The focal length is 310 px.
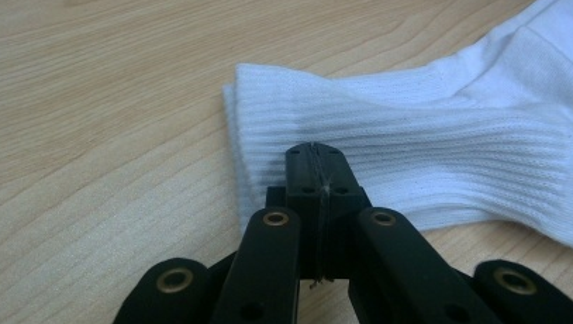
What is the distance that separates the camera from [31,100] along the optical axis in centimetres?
13.5

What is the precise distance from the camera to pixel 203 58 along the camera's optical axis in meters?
0.146

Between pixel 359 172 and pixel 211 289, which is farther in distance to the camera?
pixel 359 172

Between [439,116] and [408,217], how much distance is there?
0.035 m

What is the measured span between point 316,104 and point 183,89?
0.065m

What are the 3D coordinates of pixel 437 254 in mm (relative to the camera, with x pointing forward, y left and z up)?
(61, -30, -18)

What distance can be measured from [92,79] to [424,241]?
15.2cm

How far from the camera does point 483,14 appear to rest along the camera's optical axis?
164 millimetres

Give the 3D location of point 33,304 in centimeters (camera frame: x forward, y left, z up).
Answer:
(9.9, 8.4, -4.7)

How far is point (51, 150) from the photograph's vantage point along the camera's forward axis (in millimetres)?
125

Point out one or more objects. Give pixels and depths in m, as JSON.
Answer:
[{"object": "ribbed cuff", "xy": [407, 147], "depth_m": 0.104}]

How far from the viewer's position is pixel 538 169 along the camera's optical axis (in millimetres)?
96

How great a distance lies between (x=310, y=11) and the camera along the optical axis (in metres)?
0.162

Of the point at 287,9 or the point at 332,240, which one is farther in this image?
the point at 287,9

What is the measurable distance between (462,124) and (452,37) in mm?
81

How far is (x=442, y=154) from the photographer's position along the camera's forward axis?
0.103 m

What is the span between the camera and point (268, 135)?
107mm

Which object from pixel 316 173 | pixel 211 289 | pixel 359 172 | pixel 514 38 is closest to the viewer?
pixel 211 289
